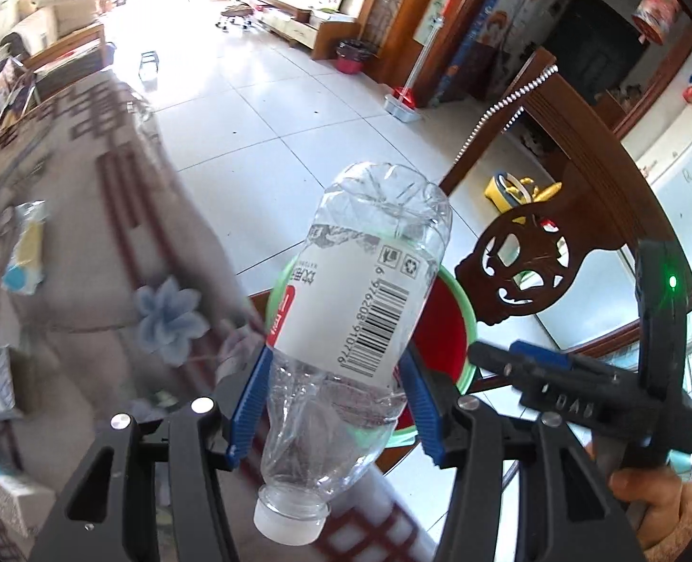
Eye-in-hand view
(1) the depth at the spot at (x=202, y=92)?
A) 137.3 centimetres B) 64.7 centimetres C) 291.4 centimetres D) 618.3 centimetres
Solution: A
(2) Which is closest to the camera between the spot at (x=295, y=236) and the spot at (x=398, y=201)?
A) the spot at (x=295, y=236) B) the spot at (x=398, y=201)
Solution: B
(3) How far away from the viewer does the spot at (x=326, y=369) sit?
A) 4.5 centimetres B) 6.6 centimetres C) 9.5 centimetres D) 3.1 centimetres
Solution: C
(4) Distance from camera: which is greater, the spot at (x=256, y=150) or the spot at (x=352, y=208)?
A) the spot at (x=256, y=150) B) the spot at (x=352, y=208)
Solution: A
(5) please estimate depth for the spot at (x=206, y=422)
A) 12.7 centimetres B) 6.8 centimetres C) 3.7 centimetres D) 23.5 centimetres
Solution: B
